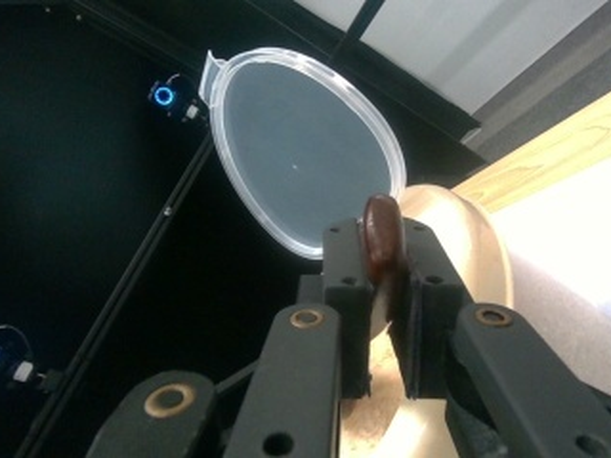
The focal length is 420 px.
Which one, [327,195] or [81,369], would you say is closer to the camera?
[327,195]

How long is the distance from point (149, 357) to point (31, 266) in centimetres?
38.0

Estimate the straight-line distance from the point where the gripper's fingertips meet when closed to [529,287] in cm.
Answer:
11.4

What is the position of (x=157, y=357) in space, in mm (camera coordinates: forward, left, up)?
(1148, 395, -347)

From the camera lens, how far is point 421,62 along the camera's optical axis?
5.991 ft

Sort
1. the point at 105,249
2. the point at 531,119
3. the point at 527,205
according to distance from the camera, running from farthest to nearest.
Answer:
the point at 531,119 > the point at 105,249 > the point at 527,205

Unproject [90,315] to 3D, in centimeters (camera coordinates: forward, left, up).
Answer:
(112.8, 55.9, -22.7)

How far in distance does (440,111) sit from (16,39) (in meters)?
1.639

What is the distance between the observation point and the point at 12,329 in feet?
3.465

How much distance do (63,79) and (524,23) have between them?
5.434 ft

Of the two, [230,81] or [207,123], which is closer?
[230,81]

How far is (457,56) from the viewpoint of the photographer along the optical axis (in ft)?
5.782

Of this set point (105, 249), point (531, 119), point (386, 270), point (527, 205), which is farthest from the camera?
point (531, 119)

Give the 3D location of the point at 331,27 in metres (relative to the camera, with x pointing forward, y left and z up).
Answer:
(1.616, -0.103, 0.790)

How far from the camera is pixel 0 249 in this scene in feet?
3.607

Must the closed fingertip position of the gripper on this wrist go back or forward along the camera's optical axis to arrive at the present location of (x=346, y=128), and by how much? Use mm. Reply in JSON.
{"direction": "forward", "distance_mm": 94}

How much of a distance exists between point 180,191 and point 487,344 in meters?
1.324

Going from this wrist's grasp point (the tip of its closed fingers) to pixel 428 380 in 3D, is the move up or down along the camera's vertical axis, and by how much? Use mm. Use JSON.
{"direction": "down", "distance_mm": 24}

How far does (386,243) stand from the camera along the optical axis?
0.289ft

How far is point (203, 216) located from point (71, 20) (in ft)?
2.504

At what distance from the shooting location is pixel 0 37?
1.271m

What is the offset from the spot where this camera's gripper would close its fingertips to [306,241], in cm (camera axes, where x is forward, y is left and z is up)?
(20.1, 1.6, -0.3)

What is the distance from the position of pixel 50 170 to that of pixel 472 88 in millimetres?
1699

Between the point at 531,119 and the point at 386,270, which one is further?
the point at 531,119

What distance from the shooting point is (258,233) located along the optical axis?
1383 millimetres

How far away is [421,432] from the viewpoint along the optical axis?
5.61 inches

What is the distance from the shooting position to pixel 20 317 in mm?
1069
